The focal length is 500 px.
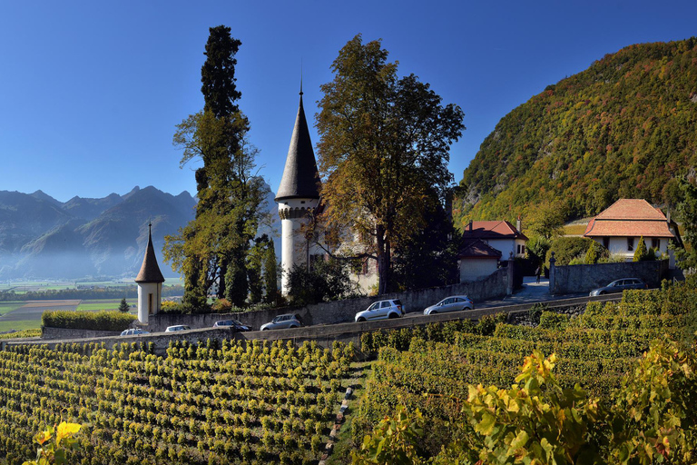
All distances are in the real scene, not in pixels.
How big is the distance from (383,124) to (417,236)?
735 centimetres

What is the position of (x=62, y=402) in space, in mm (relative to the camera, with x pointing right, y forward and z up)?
(-12933, 22516, -7686)

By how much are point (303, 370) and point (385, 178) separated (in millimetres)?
11919

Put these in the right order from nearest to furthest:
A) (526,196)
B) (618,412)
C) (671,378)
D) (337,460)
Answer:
(618,412) → (671,378) → (337,460) → (526,196)

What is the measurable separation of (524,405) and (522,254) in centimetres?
4686

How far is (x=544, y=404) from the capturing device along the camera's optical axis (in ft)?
10.2

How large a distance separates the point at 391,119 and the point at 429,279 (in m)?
9.78

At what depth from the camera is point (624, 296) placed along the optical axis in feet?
67.9

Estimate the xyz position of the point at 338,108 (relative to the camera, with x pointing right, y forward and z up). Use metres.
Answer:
(-0.50, 26.36, 6.55)

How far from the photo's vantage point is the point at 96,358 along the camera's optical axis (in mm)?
23297

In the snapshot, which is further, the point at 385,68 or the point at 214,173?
the point at 214,173

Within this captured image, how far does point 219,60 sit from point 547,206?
45913 mm

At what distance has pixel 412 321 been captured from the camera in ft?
65.9

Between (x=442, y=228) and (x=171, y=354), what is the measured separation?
17.4 m

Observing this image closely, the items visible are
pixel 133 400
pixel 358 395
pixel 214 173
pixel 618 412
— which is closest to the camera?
pixel 618 412

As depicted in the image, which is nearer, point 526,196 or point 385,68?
point 385,68

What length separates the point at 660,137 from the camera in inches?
2650

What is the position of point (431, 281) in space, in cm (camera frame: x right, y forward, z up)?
(501, 3008, -298)

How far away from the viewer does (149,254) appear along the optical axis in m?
35.6

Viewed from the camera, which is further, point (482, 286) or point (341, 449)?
point (482, 286)

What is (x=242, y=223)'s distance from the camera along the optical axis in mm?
34281

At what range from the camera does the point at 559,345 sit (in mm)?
16062

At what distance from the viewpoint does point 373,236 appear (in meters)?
27.3
